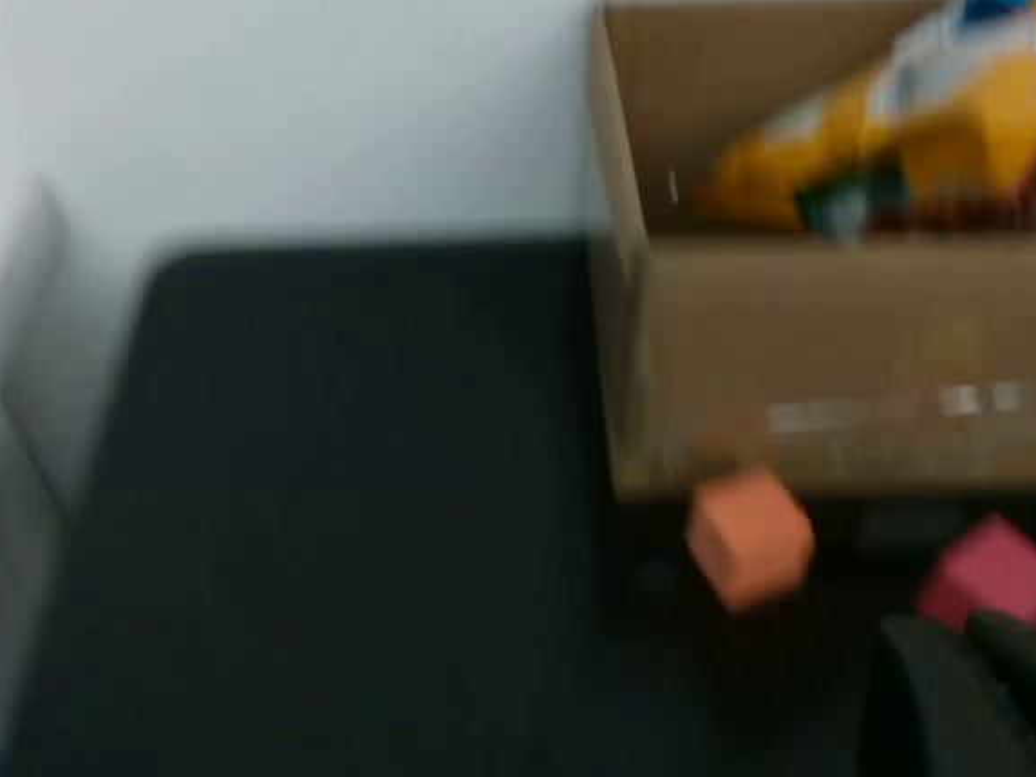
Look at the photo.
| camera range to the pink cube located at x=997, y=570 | 42.8 cm. |
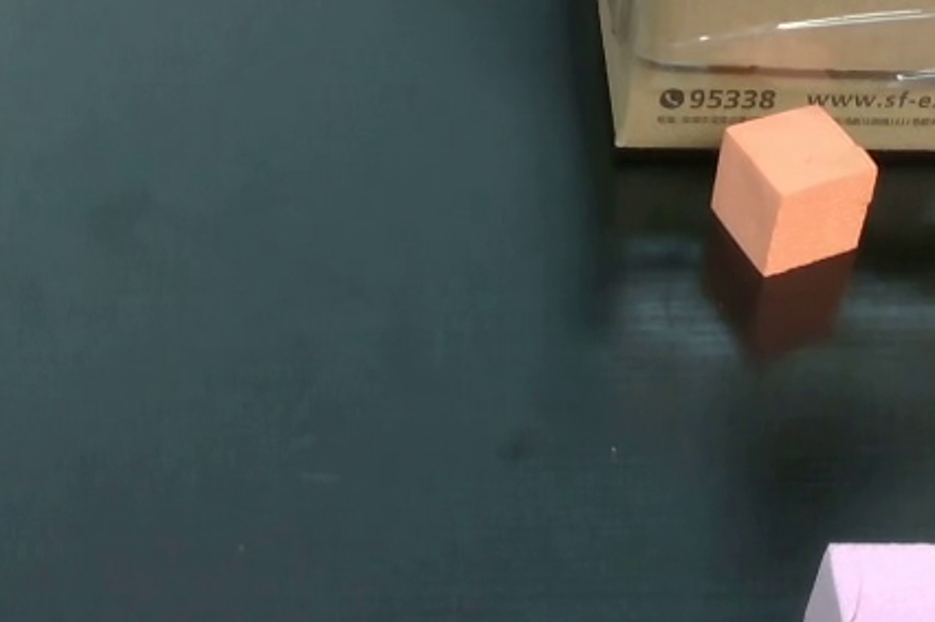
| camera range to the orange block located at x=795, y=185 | 40.1 cm. |
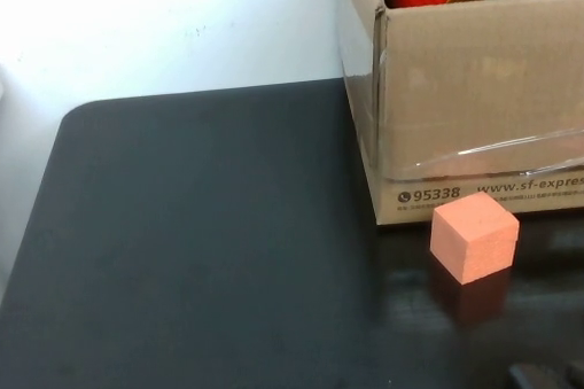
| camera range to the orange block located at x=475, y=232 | 39.9 cm. |
